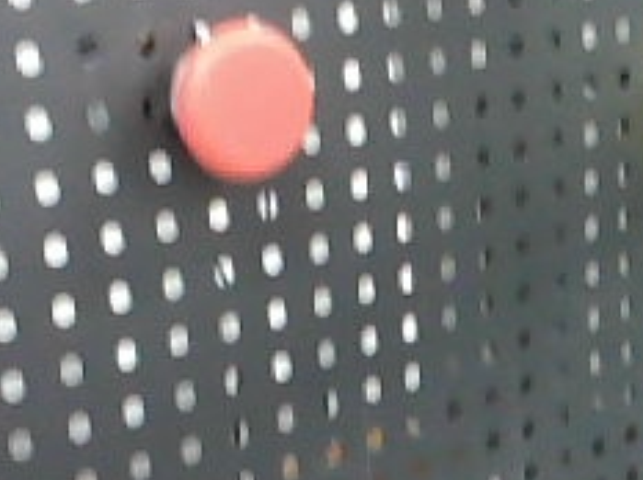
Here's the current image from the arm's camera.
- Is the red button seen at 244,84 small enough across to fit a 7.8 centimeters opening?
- yes
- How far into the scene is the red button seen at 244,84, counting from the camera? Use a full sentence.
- The camera sees the red button seen at 244,84 at a depth of 33 centimeters.
